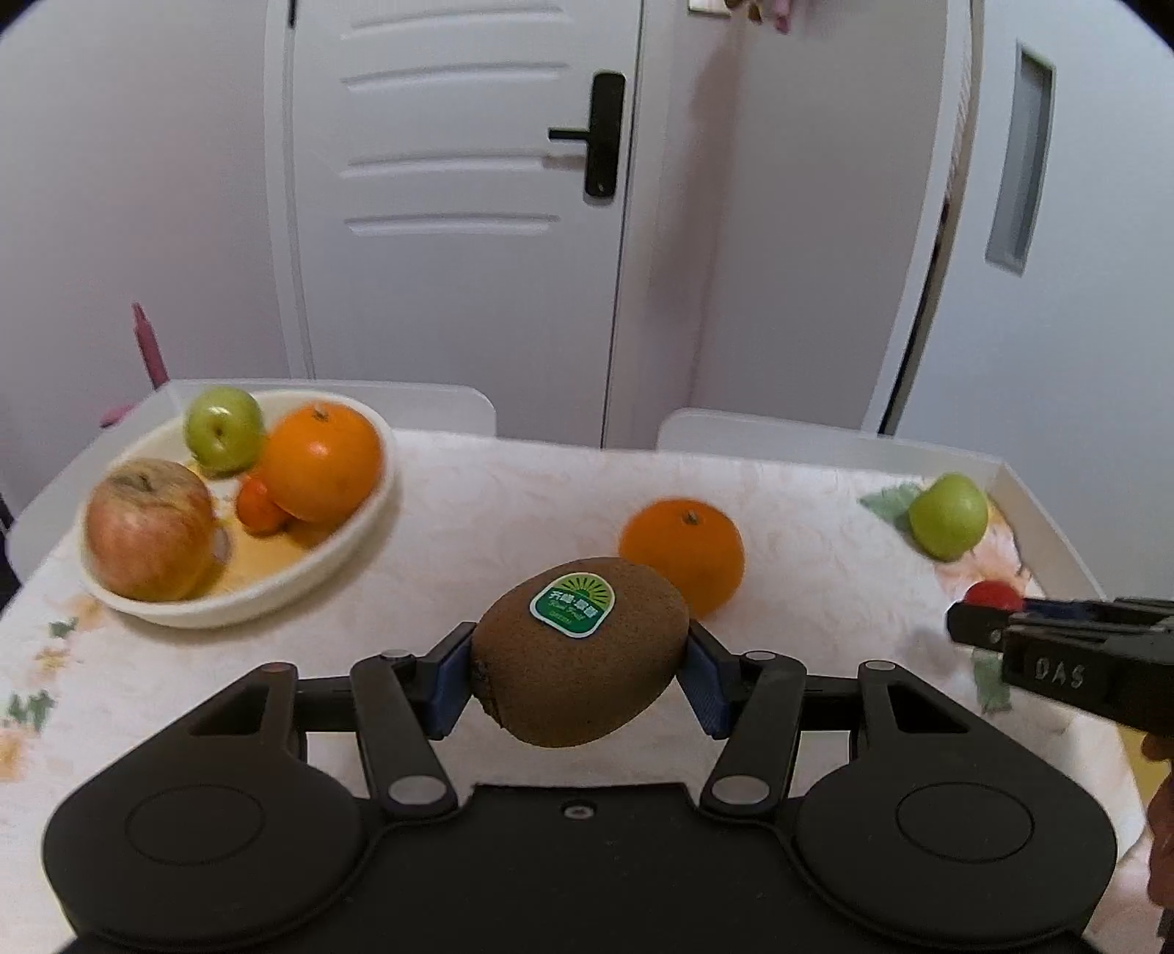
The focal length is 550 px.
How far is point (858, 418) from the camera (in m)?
0.41
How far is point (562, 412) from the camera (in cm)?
130.6
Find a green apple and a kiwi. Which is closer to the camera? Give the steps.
Green apple: at (226, 425), depth ≈ 27.2 cm
Kiwi: at (556, 690), depth ≈ 11.7 cm
Comparison: 11.7 < 27.2
Closer to the camera: kiwi
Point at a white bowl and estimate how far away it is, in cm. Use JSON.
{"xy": [283, 588], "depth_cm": 20.7}
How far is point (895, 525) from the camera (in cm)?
31.4
